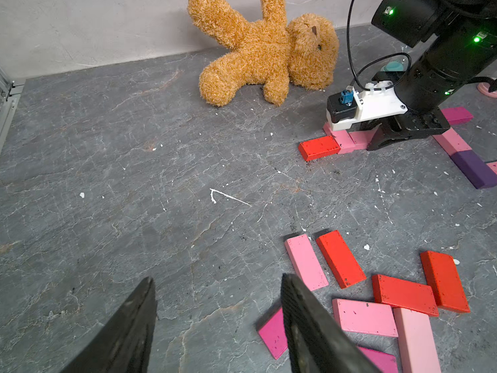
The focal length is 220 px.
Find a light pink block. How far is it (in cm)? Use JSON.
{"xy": [304, 261], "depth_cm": 27.2}
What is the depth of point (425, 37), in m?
0.253
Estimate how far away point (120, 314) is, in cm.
7.2
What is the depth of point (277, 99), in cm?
42.7
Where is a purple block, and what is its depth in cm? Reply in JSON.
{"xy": [479, 174], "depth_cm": 33.2}
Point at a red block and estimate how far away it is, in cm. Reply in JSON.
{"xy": [395, 292], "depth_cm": 25.2}
